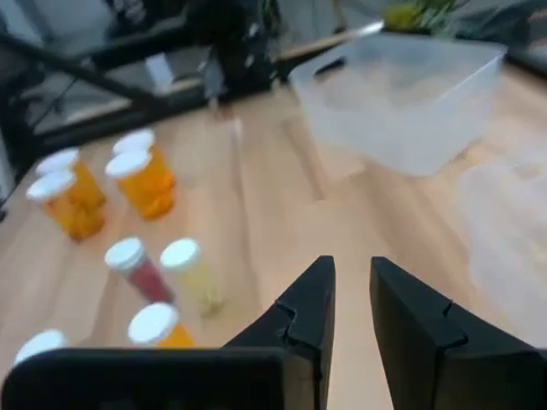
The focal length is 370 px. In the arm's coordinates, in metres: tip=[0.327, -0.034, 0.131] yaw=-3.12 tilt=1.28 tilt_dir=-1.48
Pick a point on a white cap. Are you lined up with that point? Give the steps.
White cap: pixel (155, 320)
Spot straight below the gripper: below the image
Gap right in the image ≈ -0.127 m
Gap up in the image ≈ 0.055 m
Image right, in the arm's axes = (cos(yaw), sin(yaw)) = (cos(-3.12), sin(-3.12)) = (-1.000, -0.022)
Image up, in the arm's axes = (-sin(yaw), cos(yaw)) = (0.022, -1.000)
Move = gap right * image right + gap up * image up = -0.127 * (-1.000, -0.022) + 0.055 * (0.022, -1.000) = (0.128, -0.052) m
New position = tip + move = (0.327, -0.034) + (0.128, -0.052) = (0.455, -0.086) m
Length of the move = sqrt(0.128^2 + (-0.052)^2) = 0.138 m
Lined up (within 0.02 m)? 0.138 >= 0.02, so no
